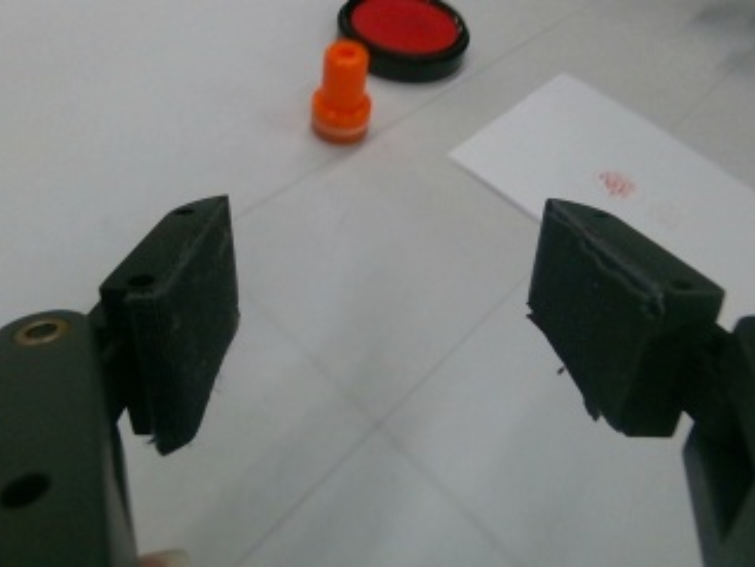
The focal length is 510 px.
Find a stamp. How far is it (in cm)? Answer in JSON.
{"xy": [340, 98], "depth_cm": 20.7}
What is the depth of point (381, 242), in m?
0.194
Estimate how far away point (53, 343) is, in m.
0.070
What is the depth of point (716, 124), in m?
0.262
